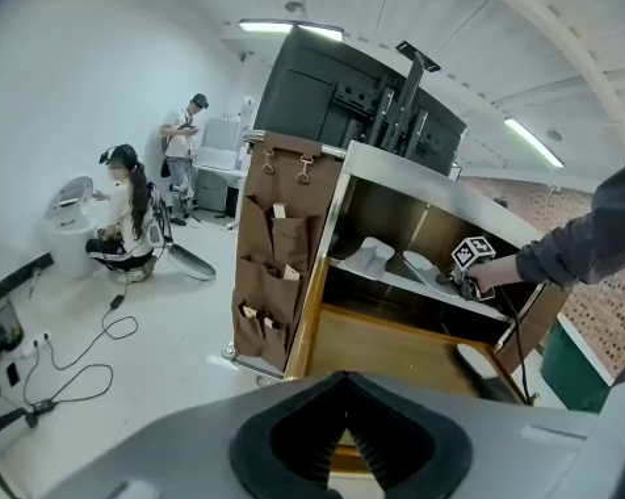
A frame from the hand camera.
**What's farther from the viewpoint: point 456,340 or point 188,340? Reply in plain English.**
That's point 188,340.

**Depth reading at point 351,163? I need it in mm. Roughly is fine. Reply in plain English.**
That's 444 mm.

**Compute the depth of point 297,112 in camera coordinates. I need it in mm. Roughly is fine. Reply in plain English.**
Depth: 840 mm.

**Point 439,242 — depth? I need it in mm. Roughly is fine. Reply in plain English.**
About 842 mm from the camera.

